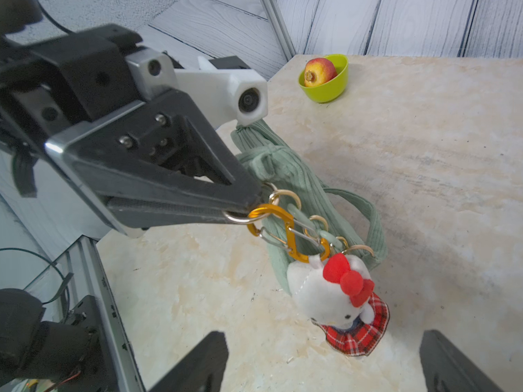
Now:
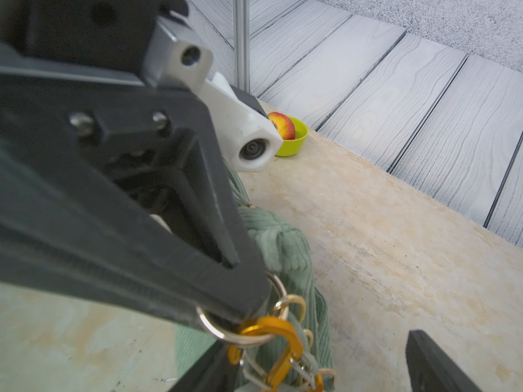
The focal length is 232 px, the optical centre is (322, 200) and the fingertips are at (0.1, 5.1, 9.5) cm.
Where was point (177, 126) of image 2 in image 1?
[171, 116]
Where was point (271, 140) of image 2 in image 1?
[256, 86]
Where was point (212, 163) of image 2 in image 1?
[200, 128]
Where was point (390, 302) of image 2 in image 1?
[463, 201]
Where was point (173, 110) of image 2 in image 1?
[165, 108]
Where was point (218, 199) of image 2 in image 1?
[212, 149]
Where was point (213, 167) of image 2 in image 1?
[202, 130]
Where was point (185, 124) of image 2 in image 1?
[175, 113]
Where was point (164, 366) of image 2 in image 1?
[275, 282]
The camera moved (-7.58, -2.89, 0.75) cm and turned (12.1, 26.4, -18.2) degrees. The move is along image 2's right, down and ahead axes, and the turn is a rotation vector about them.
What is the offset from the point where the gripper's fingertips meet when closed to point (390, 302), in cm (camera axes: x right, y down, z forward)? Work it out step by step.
Match in image 1: (463, 201)
Lens distortion: small
With the camera's turn undone = (463, 201) rotated by (-12.1, -26.4, 18.2) degrees = (332, 271)
Shift in x = 332 - 390 = -58 px
Pixels from centre = 332 - 322 = 10 px
Depth = (focal length * move right - pixels from centre * move ahead) / shift = (232 * (-7.58) - 10 * 0.75) / (-58) = (-1758.56 - 7.5) / (-58) = -1766.06 / (-58) = 30.4 cm
Right of the camera: about 8.9 cm
Down from the camera: about 12.4 cm
Offset = (right, down, depth) - fingertips = (8.9, 12.4, 30.4) - (0.1, 5.1, 9.5) = (8.8, 7.3, 20.9) cm
Would the fingertips close on that exact spot? no
